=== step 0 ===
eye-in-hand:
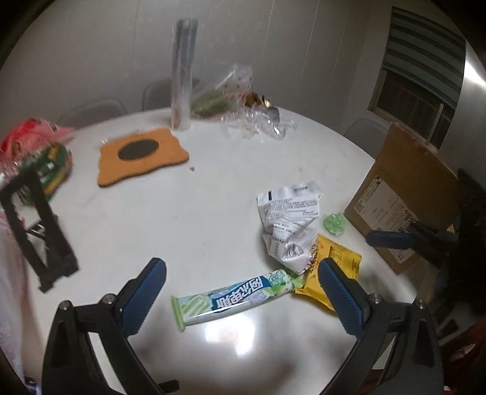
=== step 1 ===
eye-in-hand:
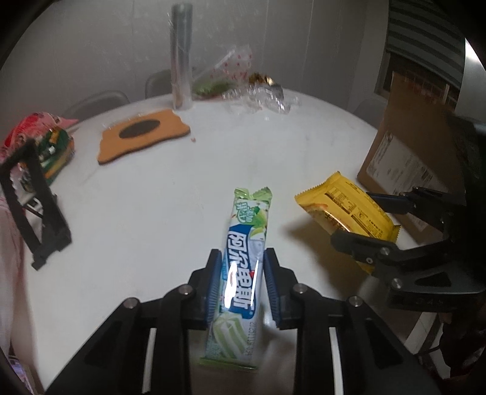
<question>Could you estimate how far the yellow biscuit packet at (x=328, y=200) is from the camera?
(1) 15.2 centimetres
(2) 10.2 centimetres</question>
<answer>1</answer>
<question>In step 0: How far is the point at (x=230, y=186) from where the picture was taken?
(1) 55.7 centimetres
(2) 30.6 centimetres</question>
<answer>2</answer>
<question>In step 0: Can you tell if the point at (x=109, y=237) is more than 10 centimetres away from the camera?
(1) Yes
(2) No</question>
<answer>1</answer>
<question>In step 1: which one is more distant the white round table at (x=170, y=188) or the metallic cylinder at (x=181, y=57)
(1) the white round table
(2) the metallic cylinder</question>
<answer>2</answer>
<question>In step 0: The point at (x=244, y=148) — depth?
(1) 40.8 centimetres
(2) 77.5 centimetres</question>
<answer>1</answer>
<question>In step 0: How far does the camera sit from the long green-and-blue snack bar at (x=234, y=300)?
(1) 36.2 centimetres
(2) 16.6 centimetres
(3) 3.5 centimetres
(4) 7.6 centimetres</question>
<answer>2</answer>
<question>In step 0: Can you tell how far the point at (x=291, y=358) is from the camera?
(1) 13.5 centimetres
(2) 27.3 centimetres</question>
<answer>1</answer>
